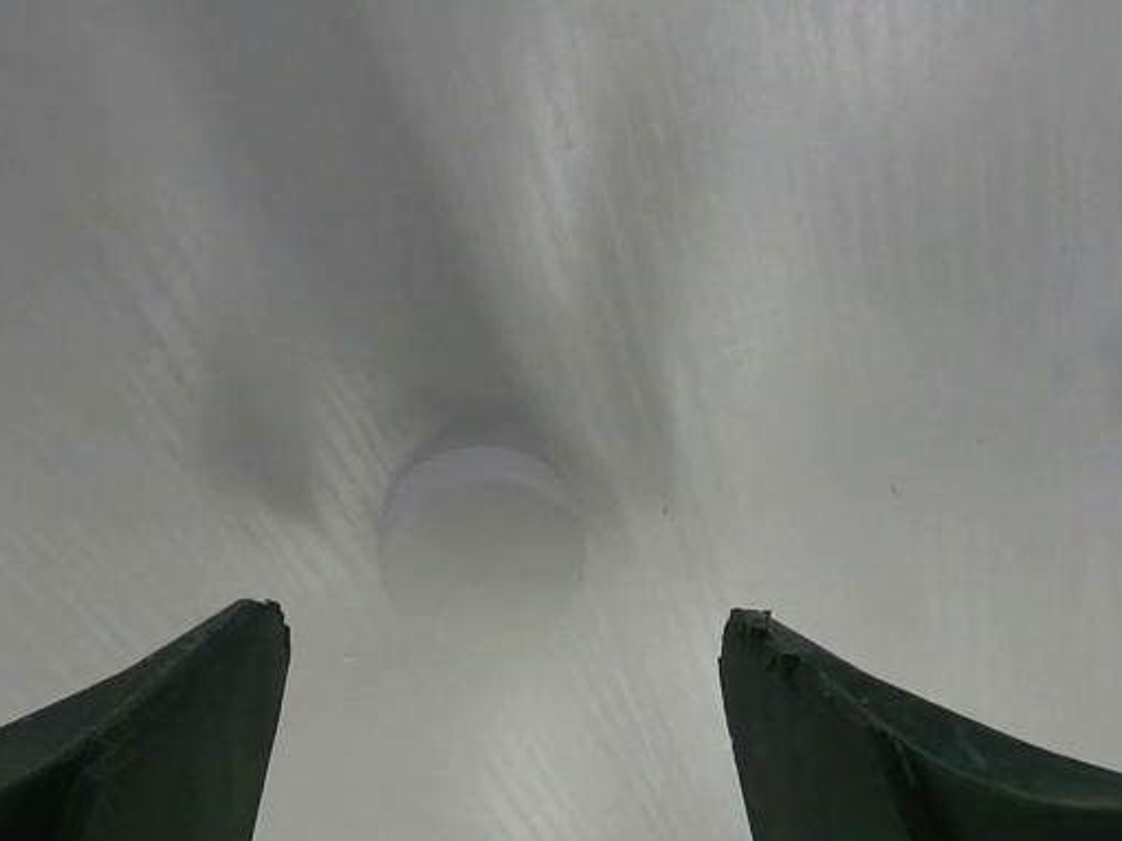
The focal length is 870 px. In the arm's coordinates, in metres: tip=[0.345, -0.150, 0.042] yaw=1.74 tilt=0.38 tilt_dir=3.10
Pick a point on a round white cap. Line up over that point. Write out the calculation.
Round white cap: at (480, 527)
Going straight down, the gripper lands at: (492, 547)
Error right in the image ≈ -0.002 m
Error up in the image ≈ 0.004 m
Image right, in the arm's axes = (cos(yaw), sin(yaw)) = (cos(1.74), sin(1.74)) = (-0.168, 0.986)
Image up, in the arm's axes = (-sin(yaw), cos(yaw)) = (-0.986, -0.168)
Move = error right × image right + error up × image up = -0.002 × (-0.168, 0.986) + 0.004 × (-0.986, -0.168) = (-0.004, -0.003) m
New position = tip + move = (0.345, -0.150) + (-0.004, -0.003) = (0.341, -0.153) m
Length of the move = √((-0.004)² + (-0.003)²) = 0.005 m
Lined up before moving (within 0.02 m)? 0.005 < 0.02, so yes
